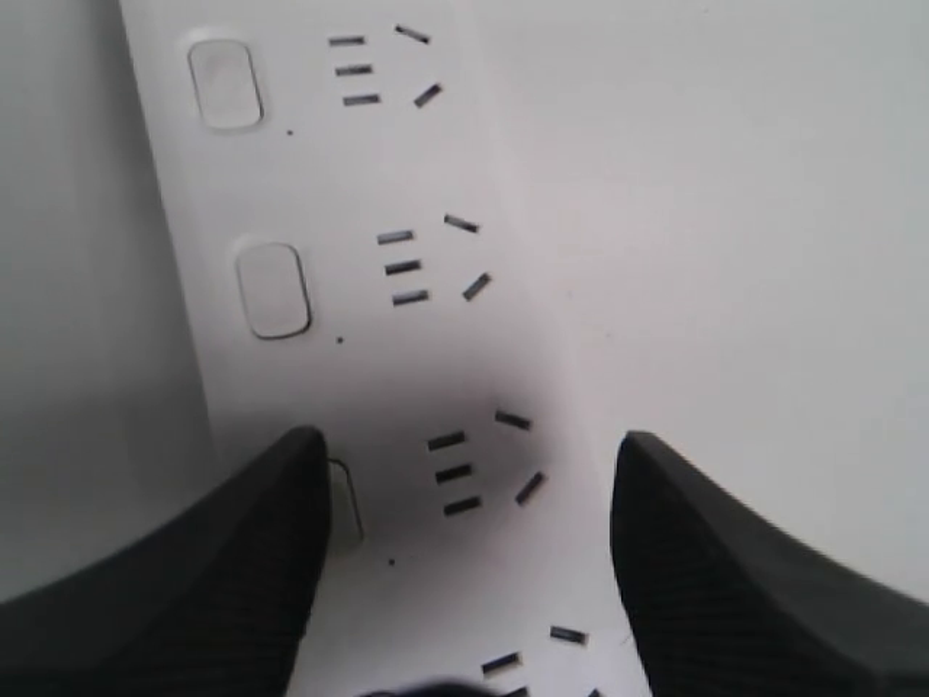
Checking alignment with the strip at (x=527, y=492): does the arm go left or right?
right
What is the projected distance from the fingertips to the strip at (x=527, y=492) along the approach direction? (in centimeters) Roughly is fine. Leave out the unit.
2
